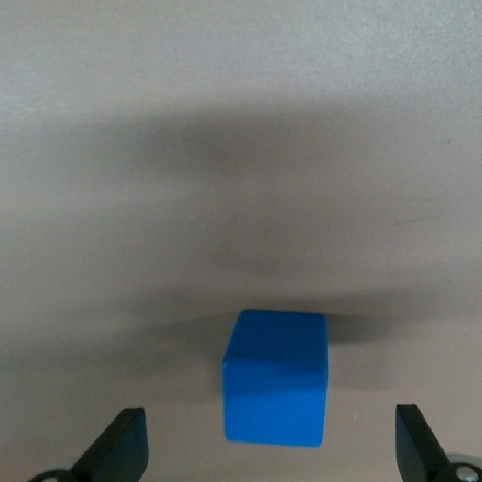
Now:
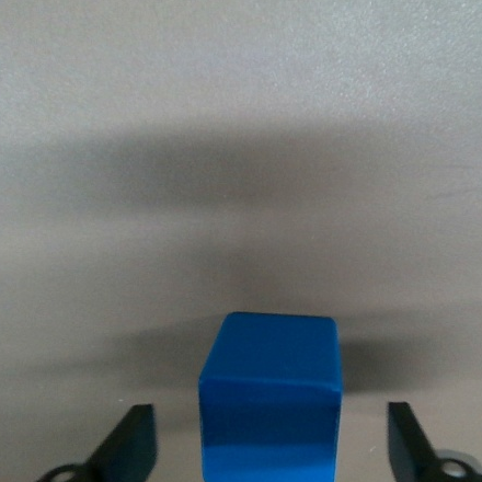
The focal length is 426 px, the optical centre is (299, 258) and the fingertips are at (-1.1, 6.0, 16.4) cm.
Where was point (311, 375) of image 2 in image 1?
[306, 359]
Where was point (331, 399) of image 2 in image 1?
[320, 378]
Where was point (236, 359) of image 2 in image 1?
[249, 347]
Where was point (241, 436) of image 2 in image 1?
[253, 404]
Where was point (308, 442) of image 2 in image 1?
[302, 410]
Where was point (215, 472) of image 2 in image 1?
[234, 431]
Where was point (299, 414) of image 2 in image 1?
[297, 389]
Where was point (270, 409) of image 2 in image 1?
[275, 385]
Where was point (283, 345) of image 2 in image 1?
[285, 337]
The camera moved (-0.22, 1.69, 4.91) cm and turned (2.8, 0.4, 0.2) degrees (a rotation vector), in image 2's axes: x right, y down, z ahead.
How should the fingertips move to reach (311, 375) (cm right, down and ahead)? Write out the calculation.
Same point in image 1: (306, 359)
Lens distortion: small
Without the rotation = (306, 359) rotated by (-2.8, -0.4, -0.2) degrees = (303, 381)
Disparity in x = 303 − 311 = -8 px, too small to triangulate
Depth by eye ≈ 15.2 cm
Right of the camera = (x − centre x) × depth ÷ focal length = (311 − 299) × 15.2 ÷ 426 = 0.4 cm
Down from the camera = (y − centre y) × depth ÷ focal length = (375 − 258) × 15.2 ÷ 426 = 4.2 cm
Offset = (right, down, depth) − fingertips = (0.4, 4.2, 15.2) − (-1.1, 6.0, 16.4) = (1.5, -1.8, -1.2) cm
Between the fingers? no
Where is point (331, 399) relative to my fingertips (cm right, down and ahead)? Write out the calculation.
Same point in image 1: (320, 378)
Lens distortion: small
Without the rotation = (320, 378) rotated by (-2.8, -0.4, -0.2) degrees = (318, 401)
Disparity in x = 318 − 331 = -13 px
Pixels from centre = 318 − 299 = 19 px
Depth = (focal length × move right − pixels from centre × move ahead) ÷ disparity = (426 × (-0.22) − 19 × 4.91) ÷ (-13) = (-93.72 − 93.29) ÷ (-13) = -187.01 ÷ (-13) = 14.4 cm
Right of the camera = (x − centre x) × depth ÷ focal length = (331 − 299) × 14.4 ÷ 426 = 1.1 cm
Down from the camera = (y − centre y) × depth ÷ focal length = (399 − 258) × 14.4 ÷ 426 = 4.8 cm
Offset = (right, down, depth) − fingertips = (1.1, 4.8, 14.4) − (-1.1, 6.0, 16.4) = (2.2, -1.2, -2.0) cm
Between the fingers? maybe
